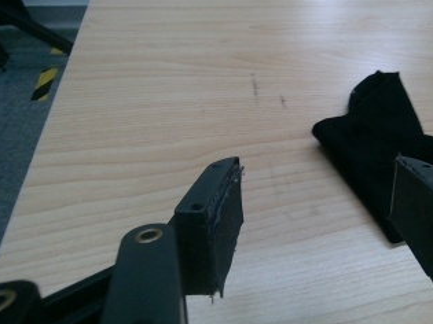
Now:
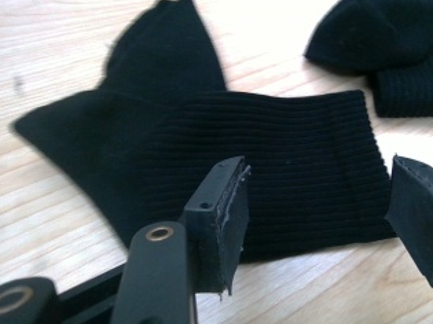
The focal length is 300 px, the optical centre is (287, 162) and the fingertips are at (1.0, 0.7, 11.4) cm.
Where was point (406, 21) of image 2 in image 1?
out of view
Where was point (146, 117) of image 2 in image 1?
[377, 140]
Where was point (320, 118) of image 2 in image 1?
out of view
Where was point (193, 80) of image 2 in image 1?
[404, 125]
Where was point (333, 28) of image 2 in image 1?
out of view
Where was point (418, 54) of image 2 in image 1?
out of view
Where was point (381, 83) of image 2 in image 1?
out of view
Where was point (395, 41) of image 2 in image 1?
out of view
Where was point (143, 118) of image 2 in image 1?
[376, 140]
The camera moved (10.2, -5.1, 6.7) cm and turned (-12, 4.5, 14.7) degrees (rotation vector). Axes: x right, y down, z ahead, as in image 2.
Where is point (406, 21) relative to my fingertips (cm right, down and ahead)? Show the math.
In image 1: out of view, so can't triangulate
Depth: about 15.3 cm
Right of the camera = (x - centre x) * depth / focal length = (406 - 287) * 15.3 / 300 = 6.1 cm
Down from the camera = (y - centre y) * depth / focal length = (21 - 162) * 15.3 / 300 = -7.2 cm
Offset = (right, down, depth) - fingertips = (6.1, -7.2, 15.3) - (1.0, 0.7, 11.4) = (5.1, -7.9, 3.9) cm
Is that point where the fingertips would close? no
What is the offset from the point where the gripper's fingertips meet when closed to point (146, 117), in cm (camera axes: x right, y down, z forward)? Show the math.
In image 1: (377, 140)
Lens distortion: small
Without the rotation = (377, 140) rotated by (12, -4.5, -14.7) degrees = (339, 56)
Disparity in x = 339 - 146 = 193 px
Pixels from centre = 339 - 287 = 52 px
Depth = (focal length * move right - pixels from centre * move ahead) / disparity = (300 * 10.2 - 52 * 6.7) / 193 = (3060 - 348.4) / 193 = 2711.6 / 193 = 14.0 cm
Right of the camera = (x - centre x) * depth / focal length = (146 - 287) * 14.0 / 300 = -6.6 cm
Down from the camera = (y - centre y) * depth / focal length = (117 - 162) * 14.0 / 300 = -2.1 cm
Offset = (right, down, depth) - fingertips = (-6.6, -2.1, 14.0) - (1.0, 0.7, 11.4) = (-7.6, -2.8, 2.6) cm
Is that point where the fingertips would close? no
